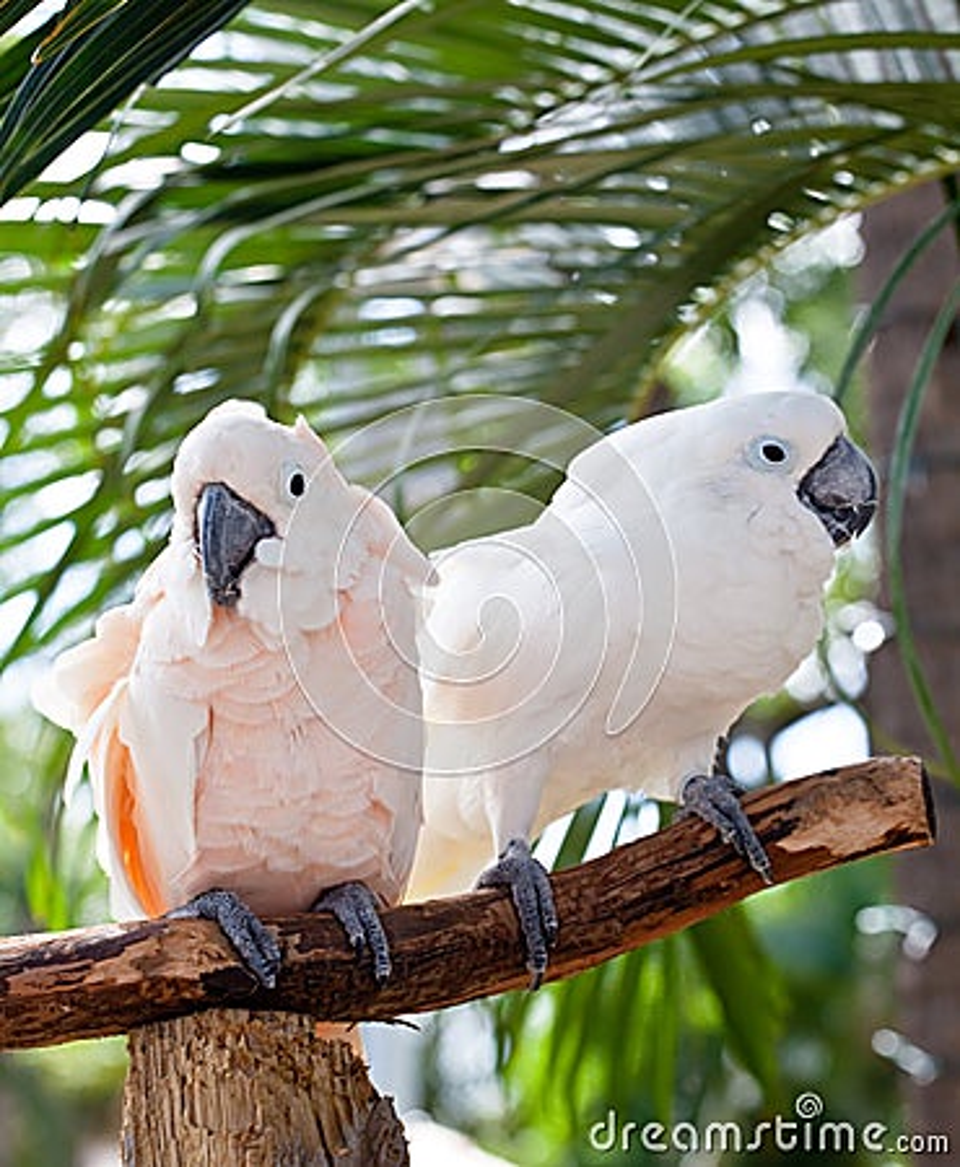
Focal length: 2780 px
Do you know how wide the white cockatoo at pixel 629,631 is?
A. 0.11 m
B. 0.19 m
B. 0.19 m

